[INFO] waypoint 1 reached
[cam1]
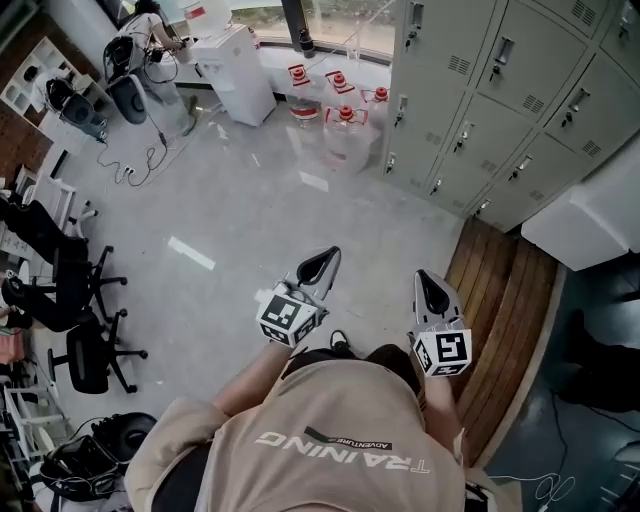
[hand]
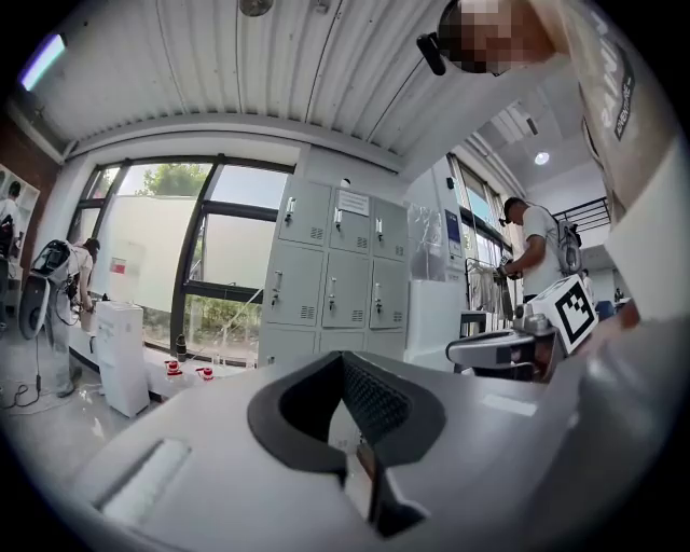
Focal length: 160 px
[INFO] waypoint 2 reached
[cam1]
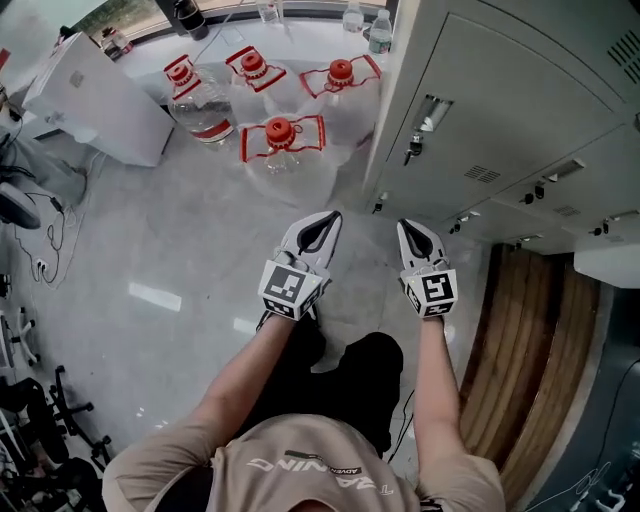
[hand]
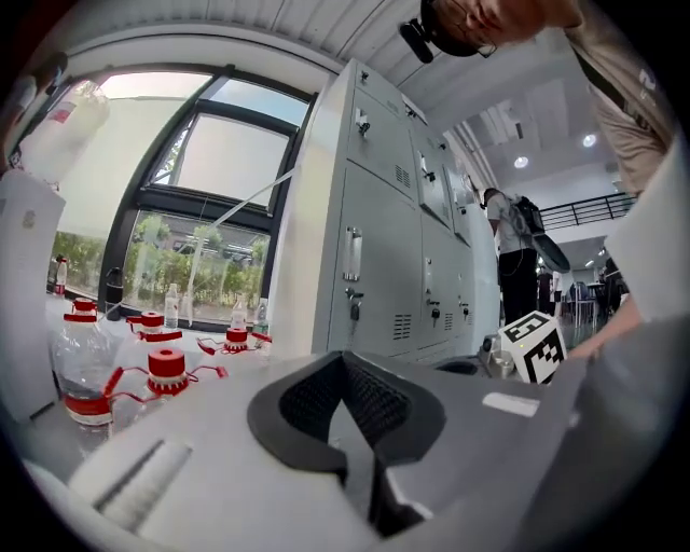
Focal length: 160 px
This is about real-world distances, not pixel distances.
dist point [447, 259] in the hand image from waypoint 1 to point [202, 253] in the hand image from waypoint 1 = 288 centimetres
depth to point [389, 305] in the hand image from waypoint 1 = 102 centimetres
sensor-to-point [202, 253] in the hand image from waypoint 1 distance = 133 centimetres
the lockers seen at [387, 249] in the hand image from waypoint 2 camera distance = 37 centimetres
